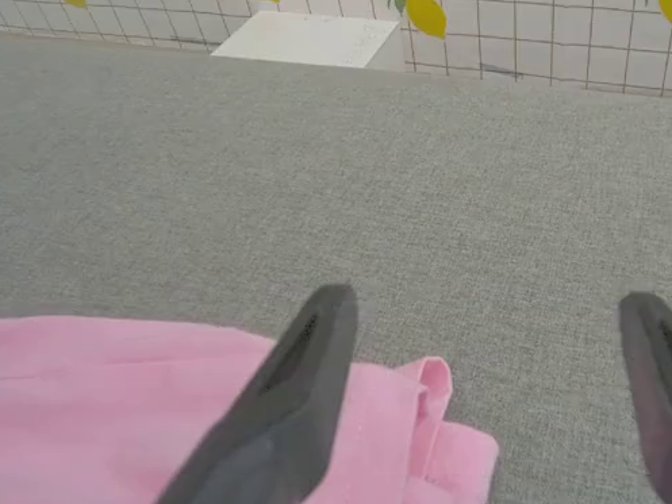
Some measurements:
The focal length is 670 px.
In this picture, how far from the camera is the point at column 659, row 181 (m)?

0.271 m

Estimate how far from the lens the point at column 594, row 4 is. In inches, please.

29.7 in

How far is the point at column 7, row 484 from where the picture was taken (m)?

0.186 m

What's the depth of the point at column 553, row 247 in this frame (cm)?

25.0 cm

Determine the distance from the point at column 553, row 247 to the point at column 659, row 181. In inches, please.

2.6 in

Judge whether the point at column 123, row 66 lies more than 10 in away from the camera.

yes

